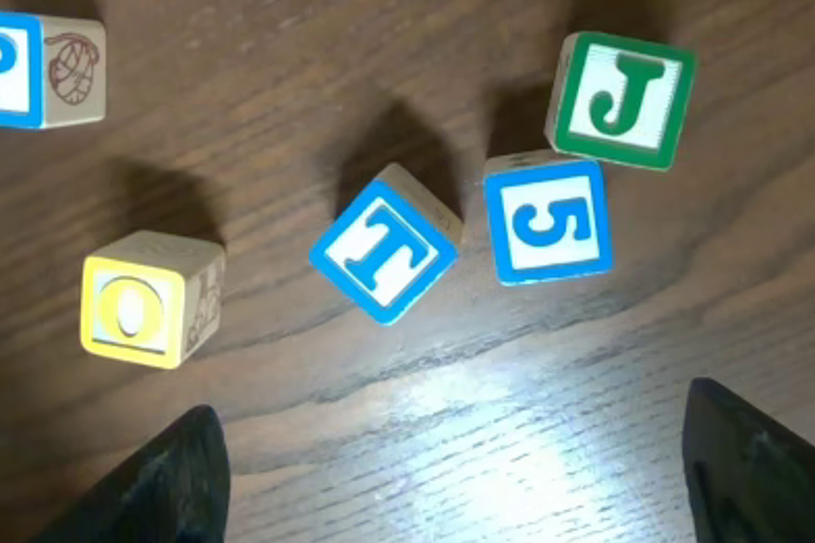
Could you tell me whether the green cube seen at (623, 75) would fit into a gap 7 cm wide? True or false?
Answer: true
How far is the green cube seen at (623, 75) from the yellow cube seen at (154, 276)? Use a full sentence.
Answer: The distance from the green cube seen at (623, 75) to the yellow cube seen at (154, 276) is 13.6 cm.
